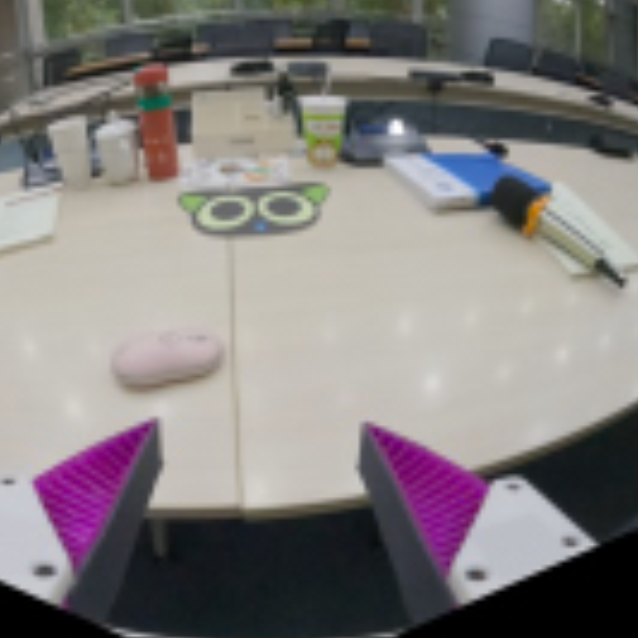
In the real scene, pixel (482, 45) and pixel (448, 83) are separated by 239.4 cm, point to point.
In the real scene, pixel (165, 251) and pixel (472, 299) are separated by 40.3 cm, point to point.
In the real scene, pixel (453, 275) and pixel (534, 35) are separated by 449.2 cm, point to point.
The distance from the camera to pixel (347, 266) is 52.9 cm.
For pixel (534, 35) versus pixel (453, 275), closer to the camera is pixel (453, 275).
